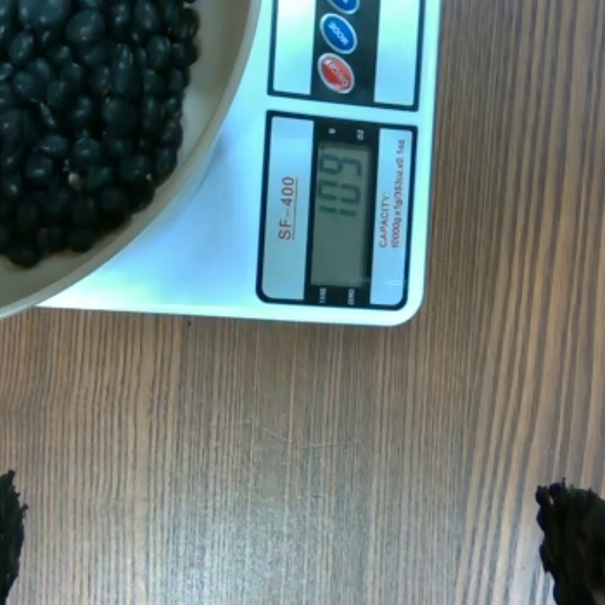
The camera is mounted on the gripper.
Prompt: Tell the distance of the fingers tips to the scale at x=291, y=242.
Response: 12.0 cm

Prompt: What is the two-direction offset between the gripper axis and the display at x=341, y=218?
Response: 1.7 cm right, 1.3 cm up

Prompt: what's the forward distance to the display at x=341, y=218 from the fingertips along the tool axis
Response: 12.6 cm

